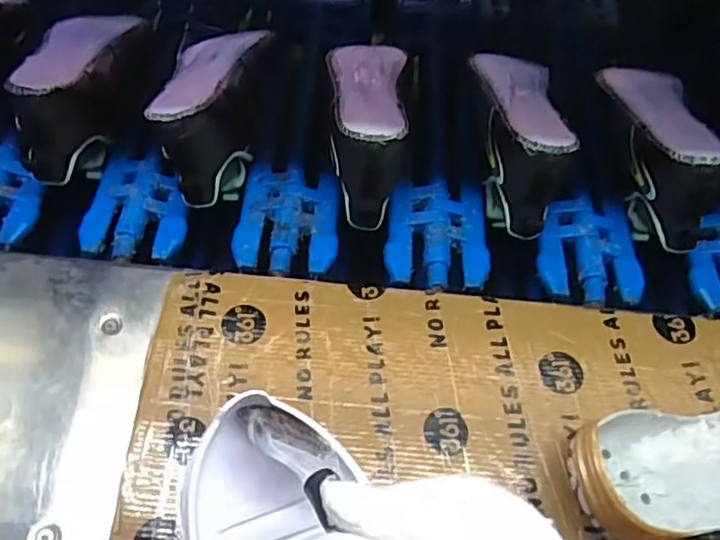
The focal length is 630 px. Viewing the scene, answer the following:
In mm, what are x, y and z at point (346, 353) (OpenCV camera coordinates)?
(-10, 63, 480)

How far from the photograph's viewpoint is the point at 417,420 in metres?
0.456

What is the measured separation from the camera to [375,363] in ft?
1.566

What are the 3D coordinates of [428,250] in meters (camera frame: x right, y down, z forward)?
(0.061, -0.017, 0.576)

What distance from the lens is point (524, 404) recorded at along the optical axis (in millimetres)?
469

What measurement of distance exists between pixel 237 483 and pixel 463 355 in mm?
238

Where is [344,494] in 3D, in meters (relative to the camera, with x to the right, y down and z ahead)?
(-0.006, 0.088, 0.247)

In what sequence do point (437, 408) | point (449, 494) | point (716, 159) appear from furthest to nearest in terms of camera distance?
point (716, 159) > point (437, 408) > point (449, 494)

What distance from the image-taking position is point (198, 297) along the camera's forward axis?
0.494 metres

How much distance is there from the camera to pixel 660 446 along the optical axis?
0.431 m

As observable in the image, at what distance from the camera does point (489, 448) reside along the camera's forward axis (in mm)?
450

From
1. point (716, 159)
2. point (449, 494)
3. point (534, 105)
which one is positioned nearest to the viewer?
point (449, 494)

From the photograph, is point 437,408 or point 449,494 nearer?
point 449,494

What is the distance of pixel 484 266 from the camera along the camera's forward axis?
57.7 centimetres

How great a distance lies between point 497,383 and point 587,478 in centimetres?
10.2

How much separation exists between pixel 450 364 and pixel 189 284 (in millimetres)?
213

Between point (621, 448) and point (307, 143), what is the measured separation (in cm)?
39.4

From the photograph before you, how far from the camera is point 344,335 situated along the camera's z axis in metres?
0.487

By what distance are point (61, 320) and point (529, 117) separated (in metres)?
0.420

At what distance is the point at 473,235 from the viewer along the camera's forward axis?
1.942ft

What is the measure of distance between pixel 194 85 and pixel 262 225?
136mm

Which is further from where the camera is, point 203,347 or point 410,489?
point 203,347
